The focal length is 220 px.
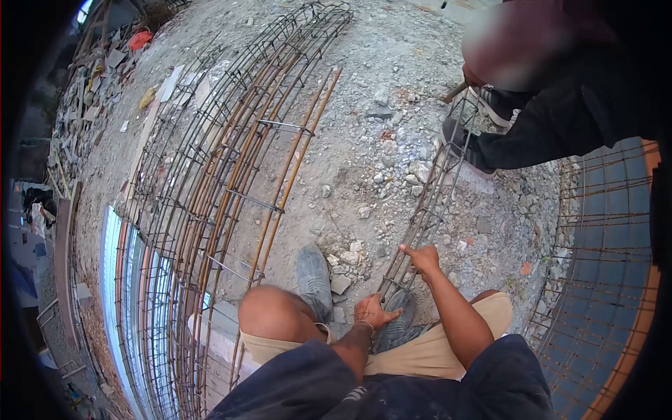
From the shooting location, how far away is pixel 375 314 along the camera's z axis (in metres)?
0.494

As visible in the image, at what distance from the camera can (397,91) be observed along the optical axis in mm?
714

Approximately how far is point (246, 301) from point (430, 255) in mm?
394

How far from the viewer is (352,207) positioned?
0.694m

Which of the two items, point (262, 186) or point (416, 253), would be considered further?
point (262, 186)

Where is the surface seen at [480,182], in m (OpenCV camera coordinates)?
(0.509, -0.121, 0.645)

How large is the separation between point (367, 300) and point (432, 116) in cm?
67.1

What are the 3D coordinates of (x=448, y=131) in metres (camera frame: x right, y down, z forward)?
(0.345, -0.268, 0.574)

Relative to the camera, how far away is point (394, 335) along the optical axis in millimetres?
546

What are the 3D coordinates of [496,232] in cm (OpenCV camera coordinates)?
(56.5, 5.6, 61.4)

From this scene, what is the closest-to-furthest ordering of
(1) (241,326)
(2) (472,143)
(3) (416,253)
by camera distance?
(1) (241,326) → (3) (416,253) → (2) (472,143)

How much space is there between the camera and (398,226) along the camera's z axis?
0.673 metres

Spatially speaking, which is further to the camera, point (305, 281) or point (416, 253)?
point (305, 281)

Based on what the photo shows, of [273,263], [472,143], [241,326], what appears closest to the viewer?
[241,326]

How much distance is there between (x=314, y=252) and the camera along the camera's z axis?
62.5 cm

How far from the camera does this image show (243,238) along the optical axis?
71.9cm

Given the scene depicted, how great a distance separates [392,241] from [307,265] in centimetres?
27.7

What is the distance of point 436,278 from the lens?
1.338 ft

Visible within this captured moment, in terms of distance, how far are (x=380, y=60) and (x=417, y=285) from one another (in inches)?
35.72

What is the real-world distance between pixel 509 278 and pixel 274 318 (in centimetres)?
78.8

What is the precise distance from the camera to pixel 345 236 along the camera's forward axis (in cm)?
68.7

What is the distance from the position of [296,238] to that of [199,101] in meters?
0.836

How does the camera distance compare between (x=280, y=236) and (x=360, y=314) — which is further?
(x=280, y=236)
